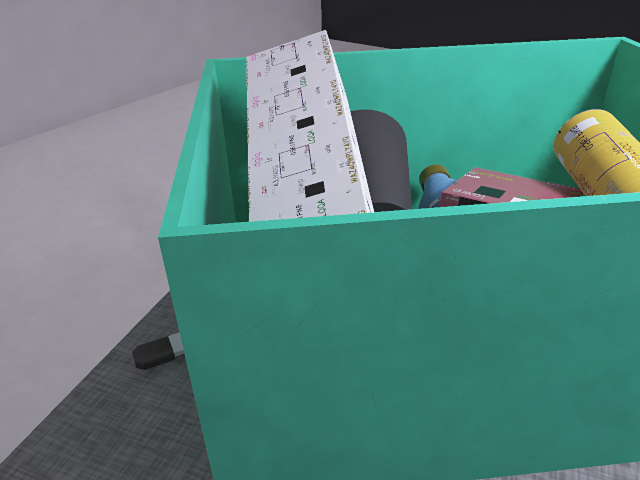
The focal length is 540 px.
The plug @ (158, 351) appears at a camera distance of nineteen inches.
As far as I can tell, the point at (583, 412) is fourteen inches from the camera.
Between the point at (78, 280) and the point at (461, 198), the one that lies farther from the camera is the point at (78, 280).
Of the two, the point at (307, 461) and the point at (529, 147), the one nearest the camera is the point at (307, 461).
Measured point to point, the point at (78, 280) and the point at (509, 112) are sixty-seven inches apart.
In this image, the depth of the point at (509, 112) is roughly twenty-two inches.
The point at (109, 184) lies at roughly ninety-eight inches from the camera.
